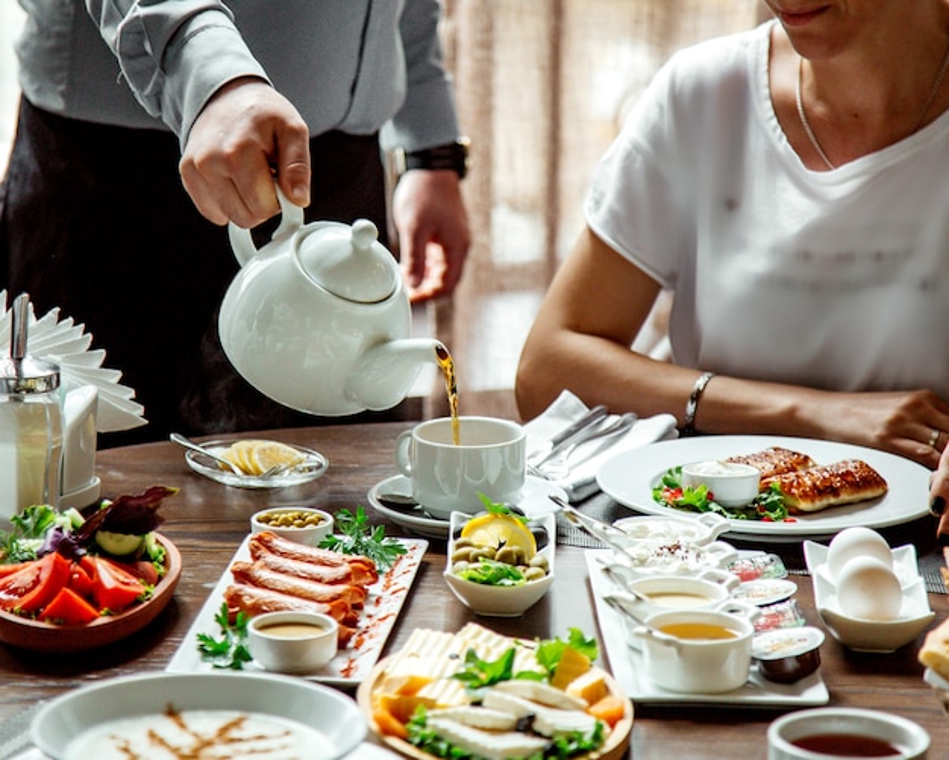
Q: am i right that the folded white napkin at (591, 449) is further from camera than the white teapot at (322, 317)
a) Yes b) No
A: a)
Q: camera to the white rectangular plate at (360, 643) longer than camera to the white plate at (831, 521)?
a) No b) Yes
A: a)
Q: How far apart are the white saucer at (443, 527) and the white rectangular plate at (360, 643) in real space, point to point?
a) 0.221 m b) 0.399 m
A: a)
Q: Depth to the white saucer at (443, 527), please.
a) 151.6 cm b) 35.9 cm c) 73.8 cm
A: a)
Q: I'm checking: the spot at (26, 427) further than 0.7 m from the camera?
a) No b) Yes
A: b)
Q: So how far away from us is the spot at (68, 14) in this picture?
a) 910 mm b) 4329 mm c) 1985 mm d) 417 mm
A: c)
